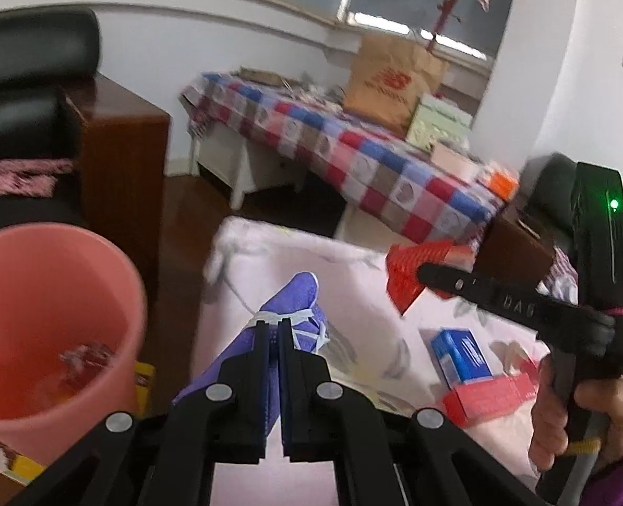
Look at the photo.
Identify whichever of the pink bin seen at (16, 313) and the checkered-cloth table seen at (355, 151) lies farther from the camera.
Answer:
That would be the checkered-cloth table.
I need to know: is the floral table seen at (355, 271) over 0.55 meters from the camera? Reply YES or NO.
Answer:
NO.
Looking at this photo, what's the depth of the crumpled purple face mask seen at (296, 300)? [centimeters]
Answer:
16.1 centimeters or so.
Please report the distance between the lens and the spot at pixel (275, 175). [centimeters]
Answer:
It's about 145.0 centimeters away.
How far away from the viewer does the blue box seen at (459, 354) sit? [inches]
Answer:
Maybe 12.2 inches.
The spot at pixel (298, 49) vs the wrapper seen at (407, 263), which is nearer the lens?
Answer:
I'd say the wrapper seen at (407, 263).
